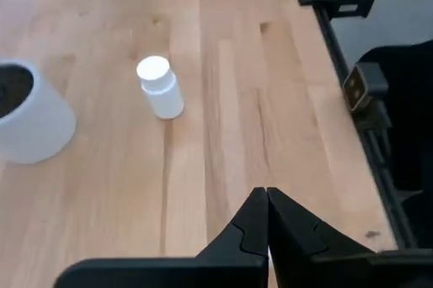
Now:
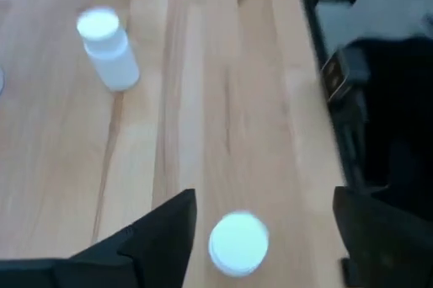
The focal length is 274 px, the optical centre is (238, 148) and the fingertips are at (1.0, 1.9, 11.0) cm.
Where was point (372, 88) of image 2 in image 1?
[392, 96]
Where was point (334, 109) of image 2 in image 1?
[358, 118]
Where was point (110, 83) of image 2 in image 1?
[162, 114]
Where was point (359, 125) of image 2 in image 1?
[383, 131]
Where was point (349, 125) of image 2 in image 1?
[373, 131]
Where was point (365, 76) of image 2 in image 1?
[384, 87]
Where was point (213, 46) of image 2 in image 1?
[244, 73]
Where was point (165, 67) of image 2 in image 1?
[205, 95]
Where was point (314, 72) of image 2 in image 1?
[337, 87]
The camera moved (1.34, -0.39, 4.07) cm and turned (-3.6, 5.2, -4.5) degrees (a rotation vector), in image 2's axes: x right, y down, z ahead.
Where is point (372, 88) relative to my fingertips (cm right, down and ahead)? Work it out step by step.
Match in image 1: (392, 96)
Lens distortion: small
Without the rotation = (392, 96) rotated by (3.6, -5.2, 4.5) degrees = (367, 92)
Disparity in x = 367 − 372 = -5 px, too small to triangulate
Depth by eye ≈ 30.4 cm
Right of the camera ≈ 15.1 cm
Down from the camera ≈ -6.7 cm
Offset = (right, down, depth) − fingertips = (15.1, -6.7, 30.4) − (1.0, 1.9, 11.0) = (14.1, -8.6, 19.4) cm
Between the fingers? no
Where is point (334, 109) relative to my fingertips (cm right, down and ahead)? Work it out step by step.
Match in image 1: (358, 118)
Lens distortion: small
Without the rotation = (358, 118) rotated by (3.6, -5.2, 4.5) degrees = (333, 110)
Disparity in x = 333 − 334 = -1 px, too small to triangulate
Depth by eye ≈ 30.0 cm
Right of the camera = (x − centre x) × depth / focal length = (334 − 238) × 30.0 / 274 = 10.5 cm
Down from the camera = (y − centre y) × depth / focal length = (109 − 148) × 30.0 / 274 = -4.3 cm
Offset = (right, down, depth) − fingertips = (10.5, -4.3, 30.0) − (1.0, 1.9, 11.0) = (9.5, -6.2, 19.0) cm
Between the fingers? no
